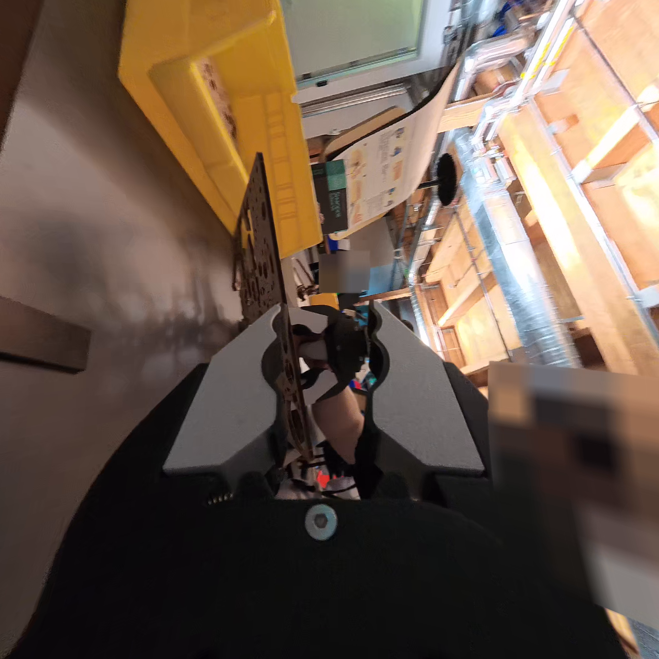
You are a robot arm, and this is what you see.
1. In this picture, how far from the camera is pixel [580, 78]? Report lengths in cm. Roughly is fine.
That's 263 cm.
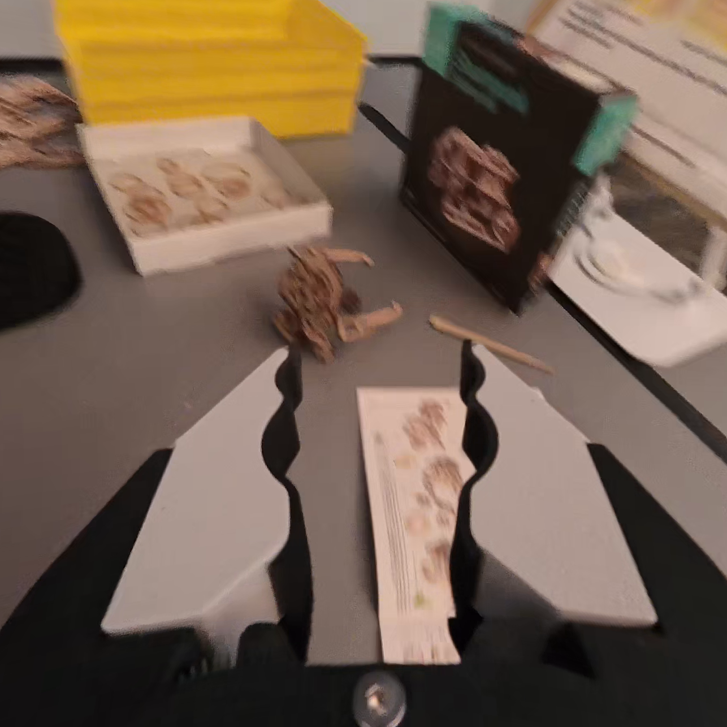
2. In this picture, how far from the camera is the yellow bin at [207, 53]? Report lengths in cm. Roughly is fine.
That's 45 cm.
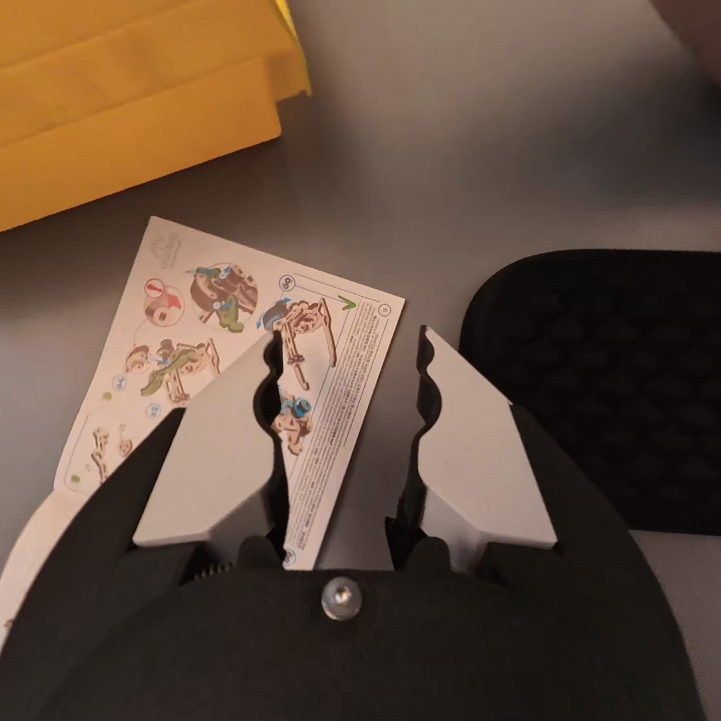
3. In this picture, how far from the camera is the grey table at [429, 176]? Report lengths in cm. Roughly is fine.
That's 18 cm.
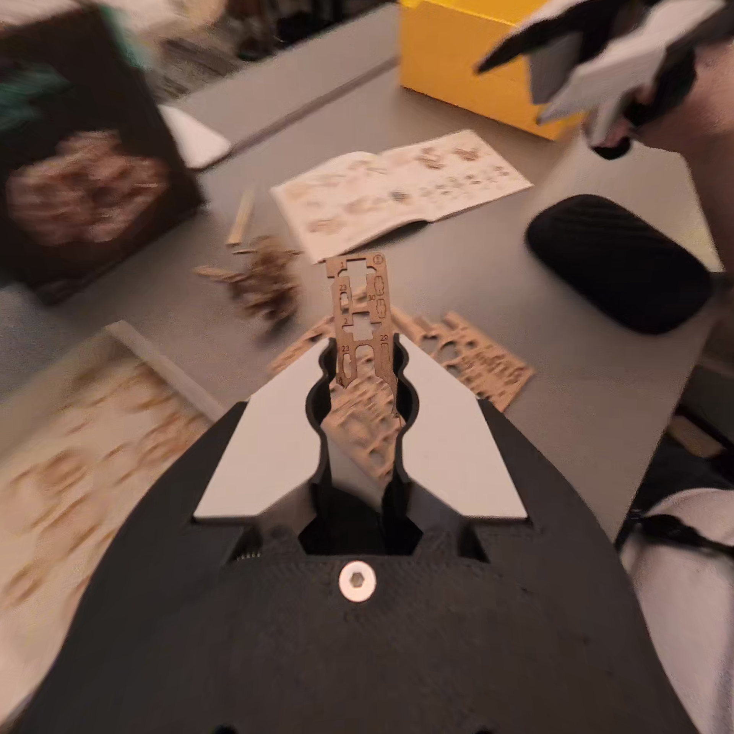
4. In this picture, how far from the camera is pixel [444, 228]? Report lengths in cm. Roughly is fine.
That's 37 cm.
